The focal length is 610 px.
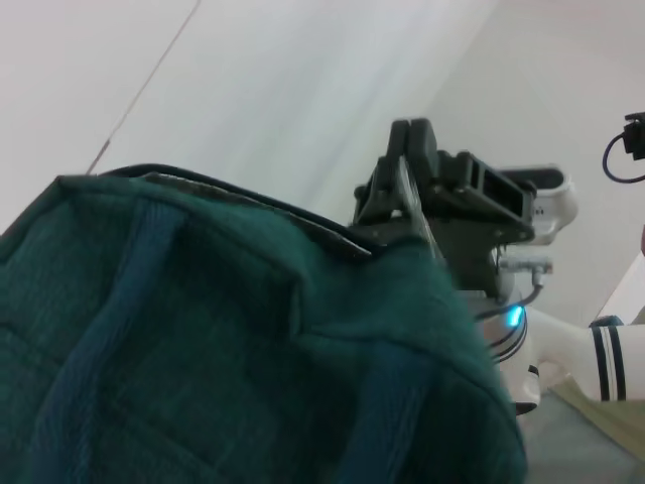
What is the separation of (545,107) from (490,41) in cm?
22.2

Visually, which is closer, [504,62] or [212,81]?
[212,81]

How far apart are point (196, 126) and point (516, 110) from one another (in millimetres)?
1114

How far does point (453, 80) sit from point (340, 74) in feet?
2.411

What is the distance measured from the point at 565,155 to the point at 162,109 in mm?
1227

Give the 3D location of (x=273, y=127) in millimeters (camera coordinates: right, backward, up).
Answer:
(-61, -883, 169)

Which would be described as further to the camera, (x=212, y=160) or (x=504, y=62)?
(x=504, y=62)

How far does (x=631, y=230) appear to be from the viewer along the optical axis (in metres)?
1.557

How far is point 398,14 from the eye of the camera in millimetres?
1040

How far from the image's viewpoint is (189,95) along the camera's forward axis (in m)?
0.669

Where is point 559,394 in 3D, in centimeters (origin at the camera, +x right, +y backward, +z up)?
(40.1, -101.9, -24.7)

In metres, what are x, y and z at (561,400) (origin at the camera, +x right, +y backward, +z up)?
(0.401, -1.013, -0.255)

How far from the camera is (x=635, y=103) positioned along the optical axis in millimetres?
1540

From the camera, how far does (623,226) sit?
61.37 inches

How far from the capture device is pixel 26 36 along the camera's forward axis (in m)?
0.460

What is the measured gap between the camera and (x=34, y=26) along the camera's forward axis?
0.460 m

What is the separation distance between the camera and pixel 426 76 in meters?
1.418

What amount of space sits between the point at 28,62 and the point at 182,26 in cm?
16.7

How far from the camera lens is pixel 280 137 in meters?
0.924

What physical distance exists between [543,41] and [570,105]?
6.96 inches

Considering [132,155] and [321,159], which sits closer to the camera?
[132,155]

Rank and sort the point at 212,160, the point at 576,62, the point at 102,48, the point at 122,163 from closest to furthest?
the point at 102,48
the point at 122,163
the point at 212,160
the point at 576,62

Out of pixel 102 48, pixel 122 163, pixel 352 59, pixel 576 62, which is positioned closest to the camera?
pixel 102 48
